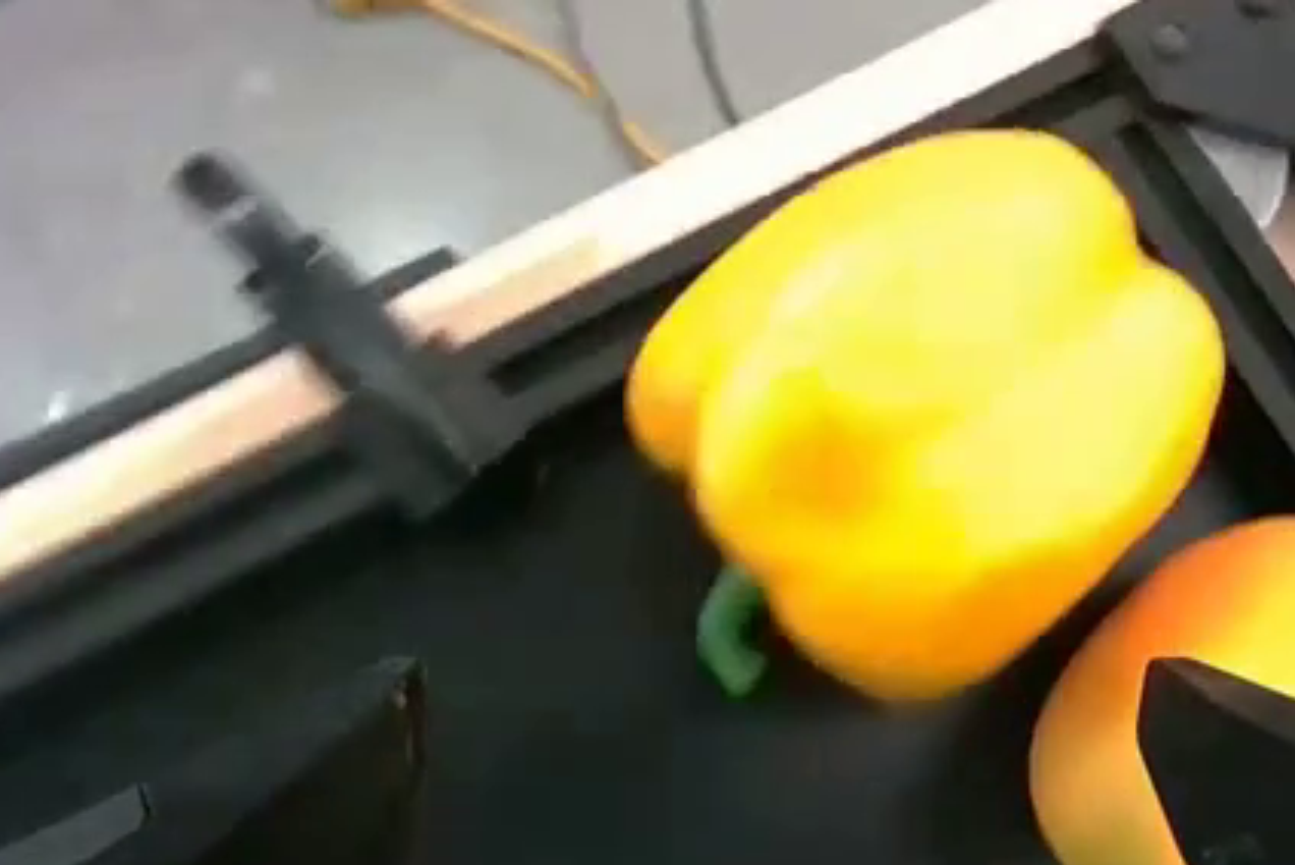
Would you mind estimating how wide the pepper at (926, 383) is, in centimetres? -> Roughly 8.4 cm
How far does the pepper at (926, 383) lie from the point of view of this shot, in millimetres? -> Roughly 153 mm
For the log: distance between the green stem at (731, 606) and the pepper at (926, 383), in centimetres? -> Roughly 6.0 cm
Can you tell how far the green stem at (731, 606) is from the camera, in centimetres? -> Roughly 19.0 cm
